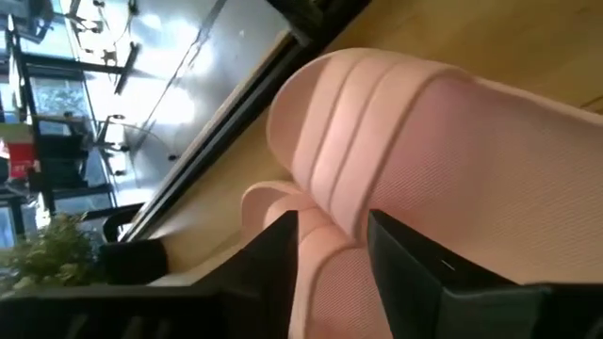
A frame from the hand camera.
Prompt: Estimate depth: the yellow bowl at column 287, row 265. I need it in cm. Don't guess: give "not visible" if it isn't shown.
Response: not visible

Prompt: Verify: pixel column 205, row 77 has smaller depth from the camera than pixel column 572, row 27.
Response: no

Prompt: Can the camera see the strap right now?
Response: yes

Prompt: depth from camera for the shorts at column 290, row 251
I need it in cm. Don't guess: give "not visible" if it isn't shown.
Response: not visible

